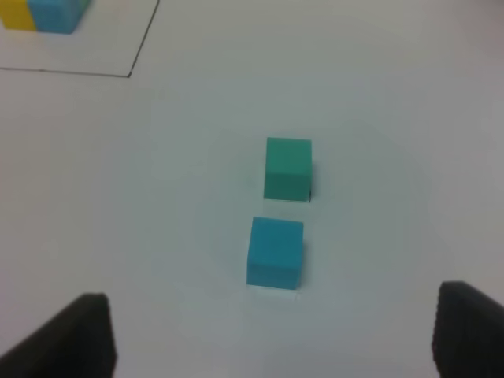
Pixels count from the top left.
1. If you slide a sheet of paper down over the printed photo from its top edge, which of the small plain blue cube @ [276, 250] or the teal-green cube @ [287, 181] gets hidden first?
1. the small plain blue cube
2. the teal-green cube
2
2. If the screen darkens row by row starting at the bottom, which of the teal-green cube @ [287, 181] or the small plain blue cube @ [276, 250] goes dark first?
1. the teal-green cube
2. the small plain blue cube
2
